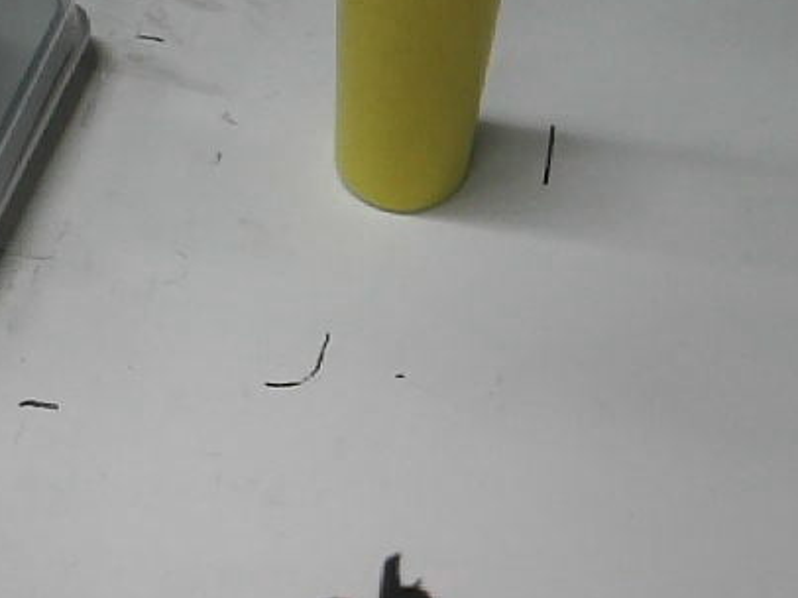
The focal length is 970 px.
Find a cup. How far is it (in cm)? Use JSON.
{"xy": [413, 14], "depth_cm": 33.2}
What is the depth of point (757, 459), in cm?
39.8
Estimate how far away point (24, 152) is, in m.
0.432
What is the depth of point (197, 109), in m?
0.478
